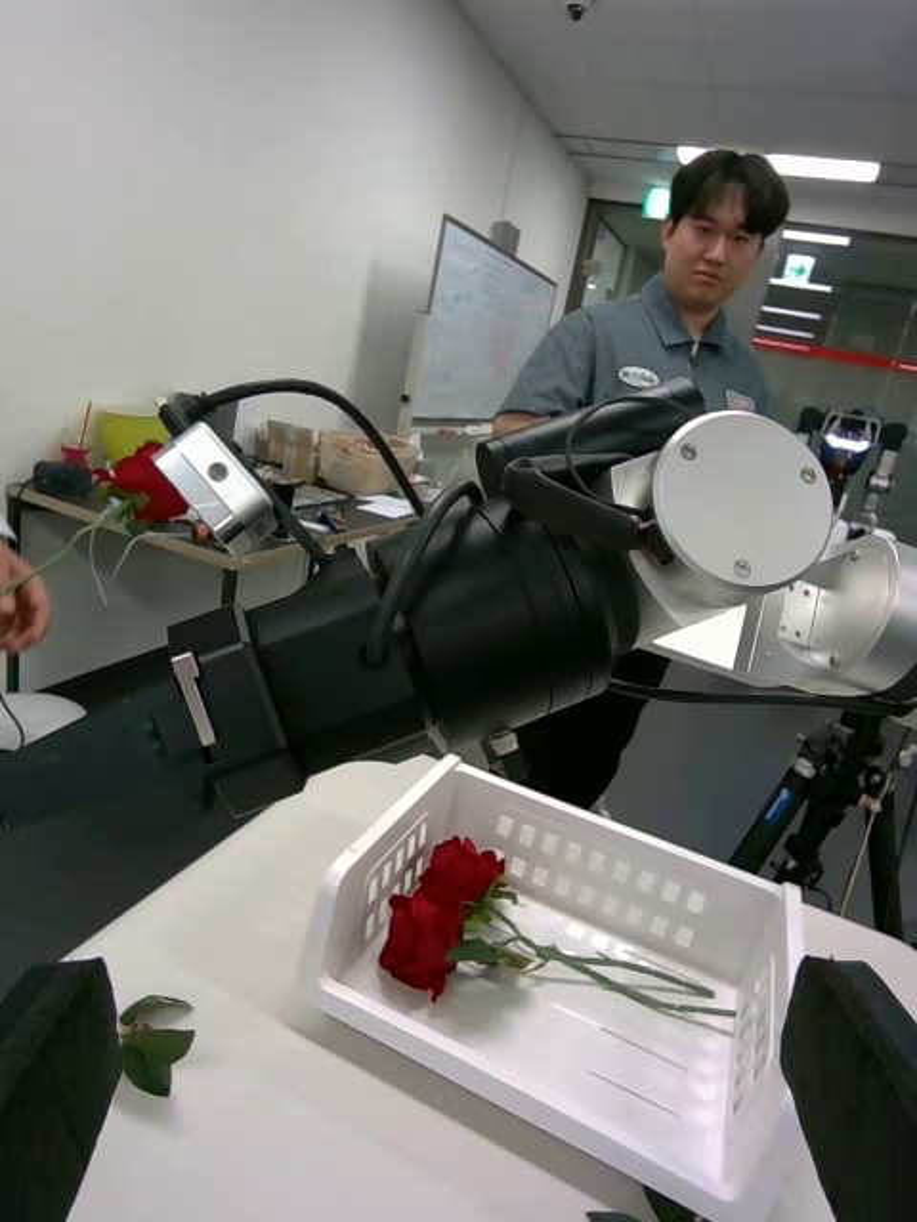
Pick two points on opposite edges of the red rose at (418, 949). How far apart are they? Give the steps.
True size ≈ 6.9 cm
Opposite edges: (409, 985), (430, 902)
Size in pixels = sqrt((430 - 409)^2 + (985 - 902)^2) = 86 px
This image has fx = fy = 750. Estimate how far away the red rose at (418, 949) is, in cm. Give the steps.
Distance from the camera = focal length * true size / size in pixels = 750 * 6.9 / 86 = 60.2 cm
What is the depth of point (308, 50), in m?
2.677
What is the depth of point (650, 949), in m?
0.731
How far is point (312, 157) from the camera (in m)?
2.846
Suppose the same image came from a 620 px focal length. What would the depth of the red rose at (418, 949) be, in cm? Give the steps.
Distance from the camera = focal length * true size / size in pixels = 620 * 6.9 / 86 = 49.7 cm
